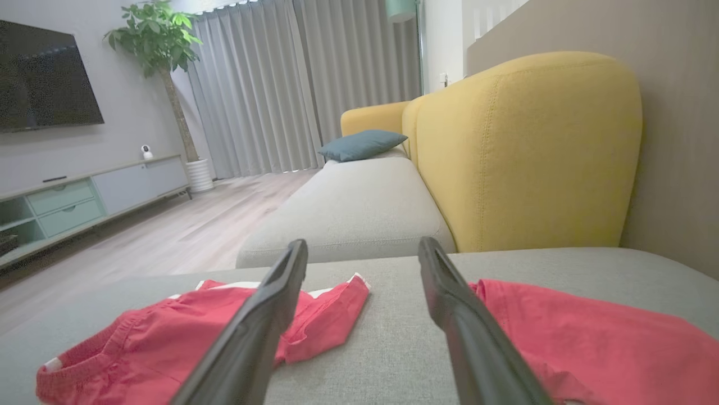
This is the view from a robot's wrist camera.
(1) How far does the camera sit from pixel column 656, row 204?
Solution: 0.475m
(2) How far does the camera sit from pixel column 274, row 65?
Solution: 3.465m
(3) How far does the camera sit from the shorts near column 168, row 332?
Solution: 0.283m
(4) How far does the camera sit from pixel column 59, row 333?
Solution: 0.396m
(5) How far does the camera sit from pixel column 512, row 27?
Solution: 0.994m
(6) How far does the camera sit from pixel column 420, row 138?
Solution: 1.380m
